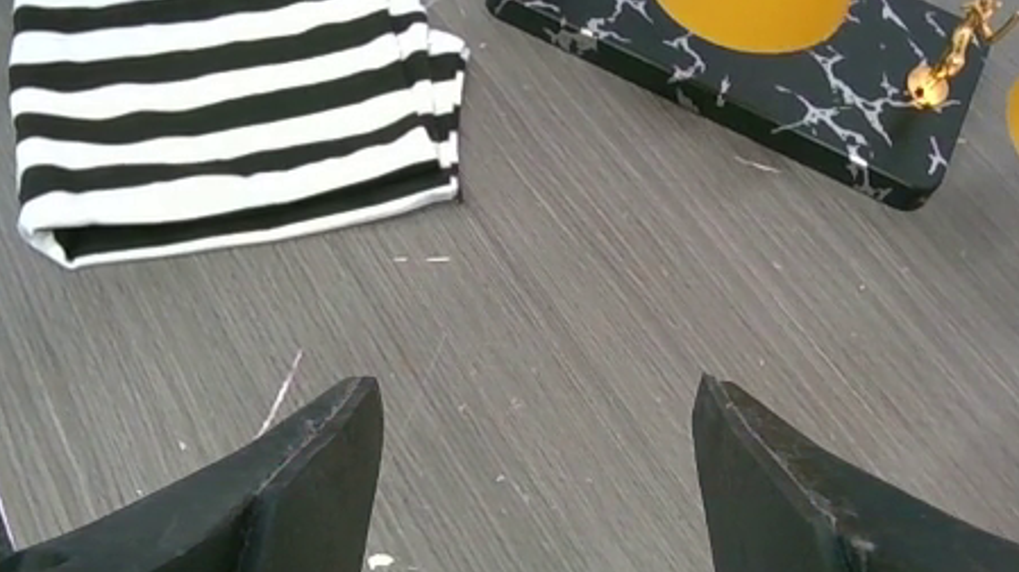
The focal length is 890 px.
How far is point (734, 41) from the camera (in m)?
0.331
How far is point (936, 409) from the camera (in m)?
0.403
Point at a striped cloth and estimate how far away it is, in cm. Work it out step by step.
Location: (234, 76)
Endpoints: (12, 56), (426, 23)
Size in pixels = √((426 - 12)² + (56 - 23)²) = 415 px
Physical size ≈ 20.0 cm
Distance from the camera = focal length × physical size / size in pixels = 890 × 20.0 / 415 = 42.9 cm
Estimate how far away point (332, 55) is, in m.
0.452
